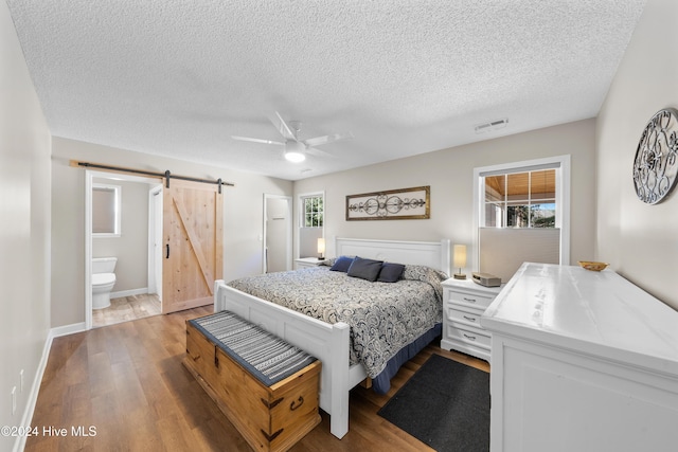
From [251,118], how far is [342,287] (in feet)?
6.74

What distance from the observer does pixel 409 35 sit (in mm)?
1489

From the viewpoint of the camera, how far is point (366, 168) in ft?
14.9

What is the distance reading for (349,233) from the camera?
4.77m

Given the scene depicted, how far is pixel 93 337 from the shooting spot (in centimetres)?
314

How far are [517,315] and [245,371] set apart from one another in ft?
5.39

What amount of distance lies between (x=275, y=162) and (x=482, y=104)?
307 centimetres

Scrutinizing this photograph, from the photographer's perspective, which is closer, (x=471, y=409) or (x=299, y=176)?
(x=471, y=409)

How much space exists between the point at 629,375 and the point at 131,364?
3535mm

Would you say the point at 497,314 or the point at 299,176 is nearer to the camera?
the point at 497,314

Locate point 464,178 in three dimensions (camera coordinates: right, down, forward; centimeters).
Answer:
(167, -63, 337)

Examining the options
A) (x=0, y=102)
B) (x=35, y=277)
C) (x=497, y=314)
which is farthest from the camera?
(x=35, y=277)

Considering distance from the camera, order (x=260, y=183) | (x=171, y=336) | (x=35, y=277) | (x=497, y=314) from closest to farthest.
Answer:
(x=497, y=314)
(x=35, y=277)
(x=171, y=336)
(x=260, y=183)

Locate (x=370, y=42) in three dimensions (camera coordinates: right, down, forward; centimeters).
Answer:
(19, -112, 155)

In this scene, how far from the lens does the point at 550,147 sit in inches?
109

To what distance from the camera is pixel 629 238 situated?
1547mm

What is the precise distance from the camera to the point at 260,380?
1.58m

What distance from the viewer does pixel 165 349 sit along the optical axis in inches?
112

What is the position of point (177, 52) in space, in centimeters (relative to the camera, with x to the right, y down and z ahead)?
(-105, -113, 164)

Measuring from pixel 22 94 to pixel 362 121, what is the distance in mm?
2586

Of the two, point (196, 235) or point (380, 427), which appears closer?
point (380, 427)

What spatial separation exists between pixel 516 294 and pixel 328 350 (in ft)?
4.10

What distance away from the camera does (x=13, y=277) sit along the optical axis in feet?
4.97
